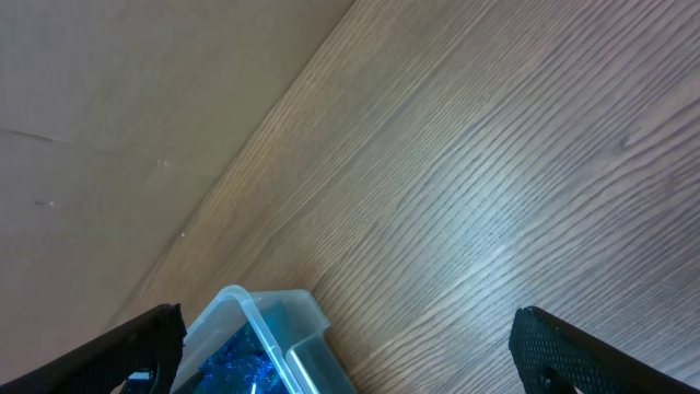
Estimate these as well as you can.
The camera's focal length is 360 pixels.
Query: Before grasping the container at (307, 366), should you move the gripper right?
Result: No.
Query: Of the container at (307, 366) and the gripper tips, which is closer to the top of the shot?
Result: The gripper tips.
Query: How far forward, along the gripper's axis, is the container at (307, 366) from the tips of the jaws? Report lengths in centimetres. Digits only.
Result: 20.8
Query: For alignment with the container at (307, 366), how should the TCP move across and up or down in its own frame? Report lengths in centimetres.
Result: 4.5 to the left; 26.5 down
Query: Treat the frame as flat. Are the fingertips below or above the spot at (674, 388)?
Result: Above.
